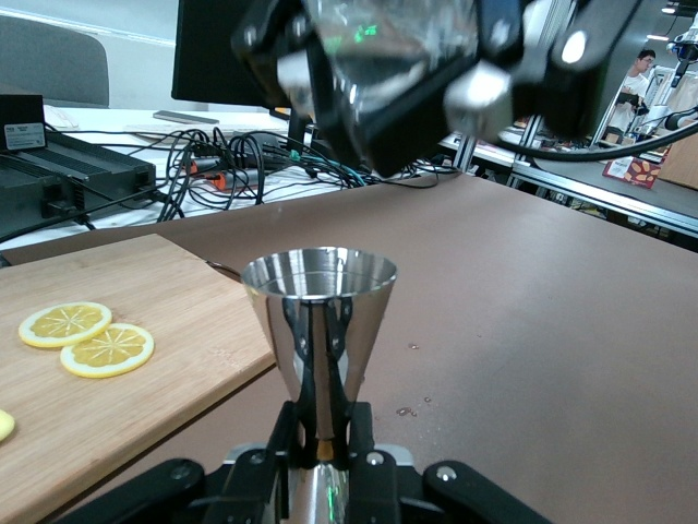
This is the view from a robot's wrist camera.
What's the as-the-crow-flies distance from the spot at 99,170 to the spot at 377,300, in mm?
About 550 mm.
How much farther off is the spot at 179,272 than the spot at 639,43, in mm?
About 282 mm.
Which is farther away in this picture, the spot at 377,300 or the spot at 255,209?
The spot at 255,209.
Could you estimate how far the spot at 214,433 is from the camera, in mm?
About 291 mm.
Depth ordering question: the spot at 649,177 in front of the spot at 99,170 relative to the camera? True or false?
False.
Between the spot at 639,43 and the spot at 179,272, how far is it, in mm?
About 407 mm.
